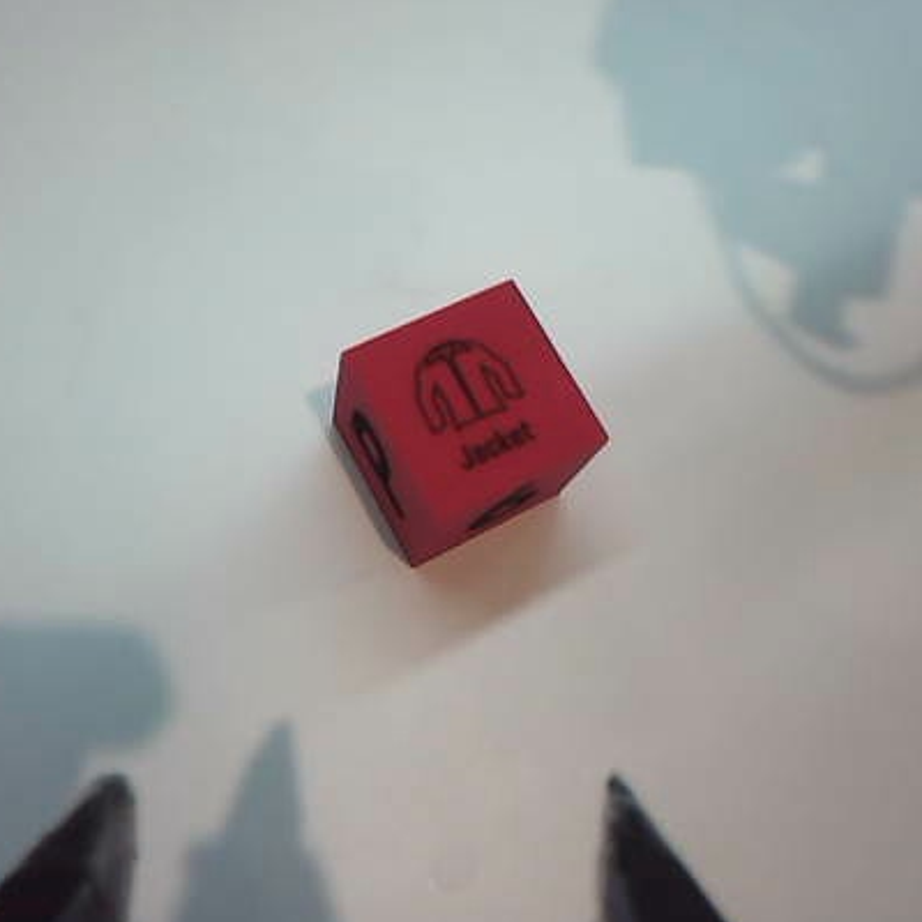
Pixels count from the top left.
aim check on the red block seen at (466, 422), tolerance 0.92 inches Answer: No.
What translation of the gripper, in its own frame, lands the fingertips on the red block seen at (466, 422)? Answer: Right: 0.3 inches, down: 2.0 inches, forward: 6.3 inches.
